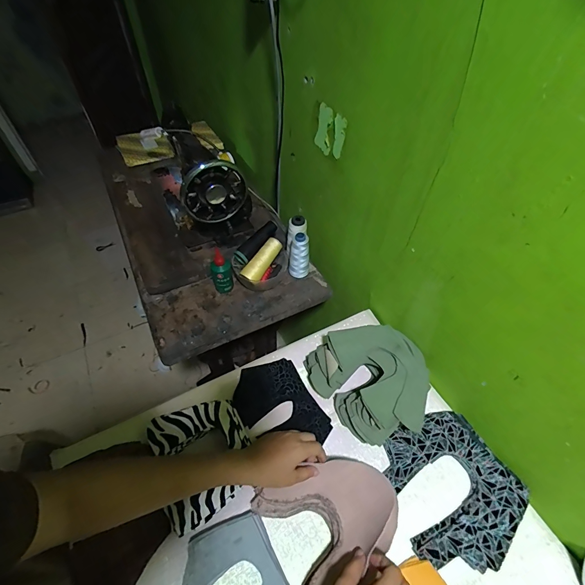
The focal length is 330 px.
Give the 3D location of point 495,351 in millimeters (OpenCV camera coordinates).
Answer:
(280, 81, 451)

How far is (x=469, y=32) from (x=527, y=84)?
87 mm

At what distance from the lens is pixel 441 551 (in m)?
0.437

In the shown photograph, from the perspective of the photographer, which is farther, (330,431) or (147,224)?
(147,224)

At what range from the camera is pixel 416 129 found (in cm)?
43.8

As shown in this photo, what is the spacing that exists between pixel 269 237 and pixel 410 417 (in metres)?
0.452

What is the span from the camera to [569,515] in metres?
0.434

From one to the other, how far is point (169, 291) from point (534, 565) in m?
0.759

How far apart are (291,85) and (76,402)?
4.458ft

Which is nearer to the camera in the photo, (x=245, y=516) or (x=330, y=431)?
(x=245, y=516)

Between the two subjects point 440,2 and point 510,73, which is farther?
point 440,2

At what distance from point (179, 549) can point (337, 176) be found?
2.172ft

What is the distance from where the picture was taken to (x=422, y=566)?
1.405ft

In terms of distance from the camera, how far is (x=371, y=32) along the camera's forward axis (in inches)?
17.96

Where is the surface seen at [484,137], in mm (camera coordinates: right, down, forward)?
(211, -171, 362)

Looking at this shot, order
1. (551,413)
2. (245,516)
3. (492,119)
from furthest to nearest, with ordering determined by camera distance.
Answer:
(245,516), (551,413), (492,119)

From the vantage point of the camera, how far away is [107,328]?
1.480 meters

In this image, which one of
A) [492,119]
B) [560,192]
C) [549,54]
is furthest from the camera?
[492,119]

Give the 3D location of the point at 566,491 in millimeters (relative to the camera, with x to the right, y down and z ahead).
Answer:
(360, 261, 429)

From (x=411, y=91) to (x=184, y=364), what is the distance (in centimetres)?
123.2

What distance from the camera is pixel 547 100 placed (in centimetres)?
29.8

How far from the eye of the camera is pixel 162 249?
2.576 ft

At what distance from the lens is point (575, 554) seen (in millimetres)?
439
